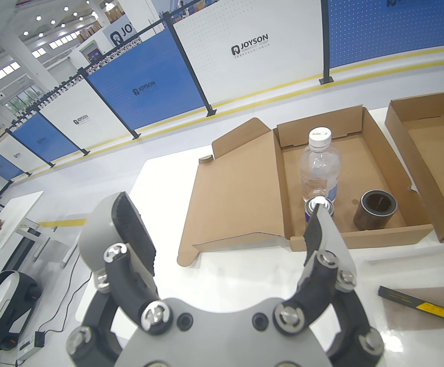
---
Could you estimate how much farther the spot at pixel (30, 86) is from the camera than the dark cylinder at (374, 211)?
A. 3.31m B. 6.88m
A
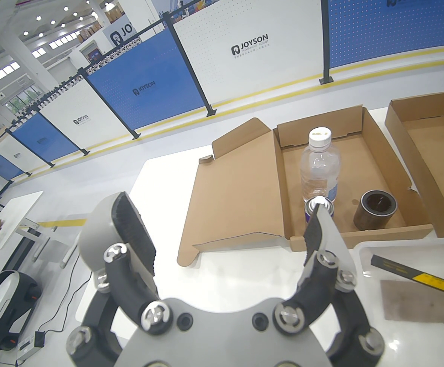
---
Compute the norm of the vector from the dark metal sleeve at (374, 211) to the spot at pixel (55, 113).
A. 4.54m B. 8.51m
A
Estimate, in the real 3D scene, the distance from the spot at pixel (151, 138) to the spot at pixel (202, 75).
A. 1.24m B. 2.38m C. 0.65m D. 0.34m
A
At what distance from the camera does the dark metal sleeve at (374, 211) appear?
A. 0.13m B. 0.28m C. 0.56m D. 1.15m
B
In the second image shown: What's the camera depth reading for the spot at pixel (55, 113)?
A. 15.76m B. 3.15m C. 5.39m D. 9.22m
B
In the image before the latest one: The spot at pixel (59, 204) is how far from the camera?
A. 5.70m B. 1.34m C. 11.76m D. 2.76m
D
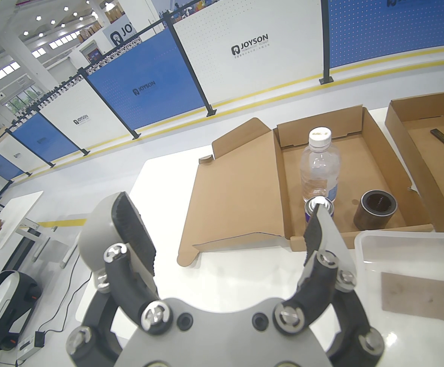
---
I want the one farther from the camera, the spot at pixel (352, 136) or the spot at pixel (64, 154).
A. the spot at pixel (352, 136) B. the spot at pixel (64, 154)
B
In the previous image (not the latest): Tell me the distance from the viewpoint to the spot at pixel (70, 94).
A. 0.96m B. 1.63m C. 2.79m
C
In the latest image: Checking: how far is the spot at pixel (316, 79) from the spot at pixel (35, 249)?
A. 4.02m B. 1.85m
A
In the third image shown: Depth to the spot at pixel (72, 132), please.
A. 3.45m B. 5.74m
A
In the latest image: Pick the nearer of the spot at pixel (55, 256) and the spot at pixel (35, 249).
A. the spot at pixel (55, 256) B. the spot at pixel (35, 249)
A
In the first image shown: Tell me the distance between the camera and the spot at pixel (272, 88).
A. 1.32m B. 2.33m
B
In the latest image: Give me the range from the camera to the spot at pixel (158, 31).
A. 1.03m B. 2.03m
B
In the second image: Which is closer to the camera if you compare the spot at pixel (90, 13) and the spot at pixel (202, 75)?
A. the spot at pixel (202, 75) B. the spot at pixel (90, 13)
A
